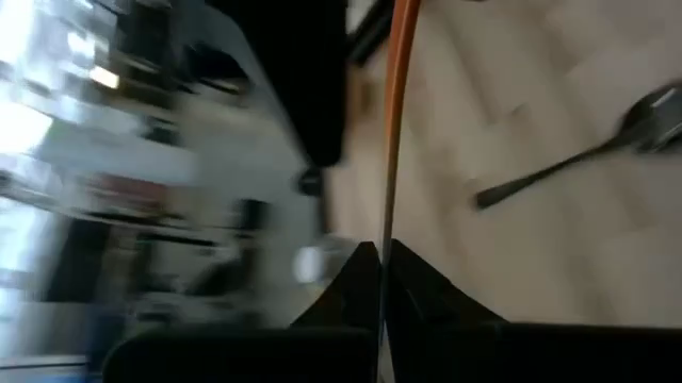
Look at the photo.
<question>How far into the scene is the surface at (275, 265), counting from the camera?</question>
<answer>303 cm</answer>
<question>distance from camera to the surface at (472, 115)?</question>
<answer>40 cm</answer>
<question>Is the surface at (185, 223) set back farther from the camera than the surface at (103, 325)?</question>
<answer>Yes</answer>
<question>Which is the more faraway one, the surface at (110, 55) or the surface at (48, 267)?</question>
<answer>The surface at (110, 55)</answer>
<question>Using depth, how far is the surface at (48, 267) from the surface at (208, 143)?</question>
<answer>204 cm</answer>
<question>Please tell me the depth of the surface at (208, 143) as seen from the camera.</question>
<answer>430 cm</answer>
